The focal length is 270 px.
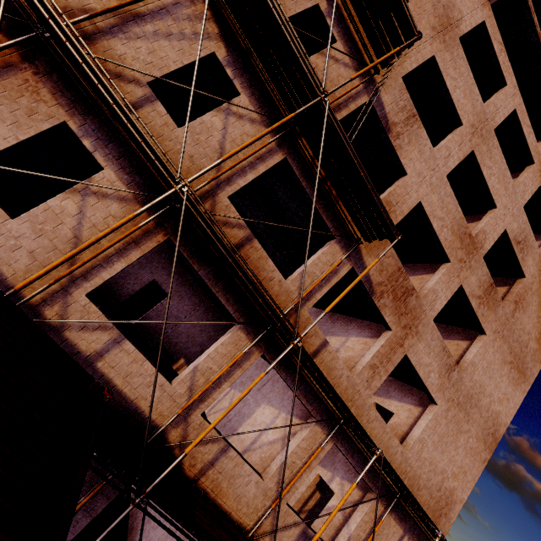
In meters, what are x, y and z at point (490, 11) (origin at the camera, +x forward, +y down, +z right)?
(11.71, -11.22, 9.53)

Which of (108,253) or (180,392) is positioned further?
(180,392)

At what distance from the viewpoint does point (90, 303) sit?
5.94 meters

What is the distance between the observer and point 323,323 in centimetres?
1345

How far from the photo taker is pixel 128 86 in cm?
619

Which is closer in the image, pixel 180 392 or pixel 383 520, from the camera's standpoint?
pixel 180 392

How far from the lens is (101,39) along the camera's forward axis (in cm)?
596

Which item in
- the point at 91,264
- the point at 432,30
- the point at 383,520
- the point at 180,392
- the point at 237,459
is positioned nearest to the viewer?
the point at 91,264

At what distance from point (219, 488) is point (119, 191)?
25.8ft

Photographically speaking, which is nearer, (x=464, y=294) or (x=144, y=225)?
(x=144, y=225)

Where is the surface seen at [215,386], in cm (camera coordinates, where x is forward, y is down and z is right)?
(706, 303, -144)

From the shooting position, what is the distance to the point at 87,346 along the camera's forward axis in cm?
592

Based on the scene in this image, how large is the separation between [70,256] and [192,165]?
144 inches

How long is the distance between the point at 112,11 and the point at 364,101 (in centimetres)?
724

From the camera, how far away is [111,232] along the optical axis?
456 centimetres

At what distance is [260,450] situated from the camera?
30.2 feet

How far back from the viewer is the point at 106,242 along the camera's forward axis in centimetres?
605

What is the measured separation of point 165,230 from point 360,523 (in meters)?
11.3

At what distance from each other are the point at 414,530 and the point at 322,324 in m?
8.30

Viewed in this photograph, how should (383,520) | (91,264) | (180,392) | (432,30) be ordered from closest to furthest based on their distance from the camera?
(91,264) → (180,392) → (383,520) → (432,30)

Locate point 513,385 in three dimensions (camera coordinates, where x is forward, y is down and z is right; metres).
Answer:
(12.73, 5.39, 11.43)

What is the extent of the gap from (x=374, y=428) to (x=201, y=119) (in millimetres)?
10935

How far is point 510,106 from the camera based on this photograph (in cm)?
1241
